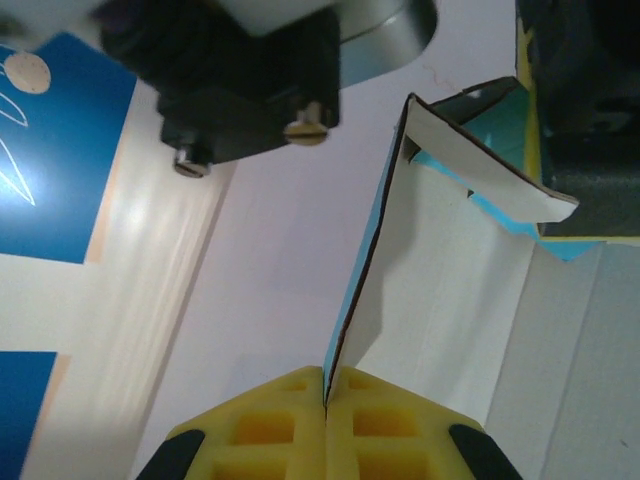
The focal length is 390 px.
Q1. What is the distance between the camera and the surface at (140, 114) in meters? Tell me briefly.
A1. Depth: 0.427m.

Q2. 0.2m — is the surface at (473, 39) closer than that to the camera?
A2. No

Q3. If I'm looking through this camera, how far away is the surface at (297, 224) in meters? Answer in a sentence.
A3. I'd say 0.352m.

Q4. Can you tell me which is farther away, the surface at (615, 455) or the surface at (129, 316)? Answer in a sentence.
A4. It's the surface at (129, 316).

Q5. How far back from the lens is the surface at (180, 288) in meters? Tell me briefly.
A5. 0.533m from the camera.

